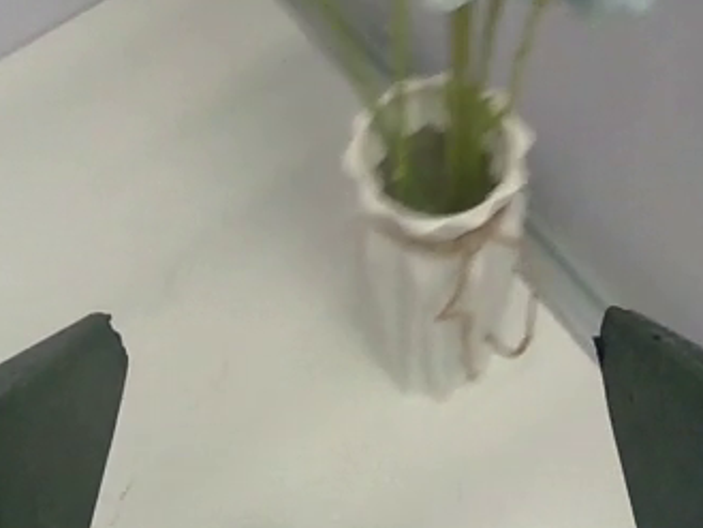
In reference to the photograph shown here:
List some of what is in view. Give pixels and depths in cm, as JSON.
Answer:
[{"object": "vase", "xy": [434, 283], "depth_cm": 34.9}]

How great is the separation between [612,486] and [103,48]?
0.494 metres

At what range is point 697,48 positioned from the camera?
1.165 feet

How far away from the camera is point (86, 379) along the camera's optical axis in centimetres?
13.0

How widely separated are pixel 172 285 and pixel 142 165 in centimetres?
10.1

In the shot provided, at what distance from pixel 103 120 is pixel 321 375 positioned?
0.866 ft

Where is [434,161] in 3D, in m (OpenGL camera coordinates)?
(0.035, 0.044, -0.353)

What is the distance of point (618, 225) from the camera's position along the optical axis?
0.504 meters

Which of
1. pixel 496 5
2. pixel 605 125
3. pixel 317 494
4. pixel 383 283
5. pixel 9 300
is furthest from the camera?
pixel 9 300

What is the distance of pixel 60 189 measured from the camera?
0.612 meters

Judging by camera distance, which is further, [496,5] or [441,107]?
[441,107]

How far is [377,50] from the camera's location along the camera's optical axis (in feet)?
2.069

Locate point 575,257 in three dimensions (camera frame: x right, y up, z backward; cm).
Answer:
(15.4, 0.5, -56.9)

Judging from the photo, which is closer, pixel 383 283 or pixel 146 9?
pixel 383 283

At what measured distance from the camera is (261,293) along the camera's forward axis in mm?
564

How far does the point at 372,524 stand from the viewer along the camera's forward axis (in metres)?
0.500

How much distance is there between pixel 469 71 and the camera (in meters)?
0.317

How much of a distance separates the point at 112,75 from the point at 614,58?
1.315 ft
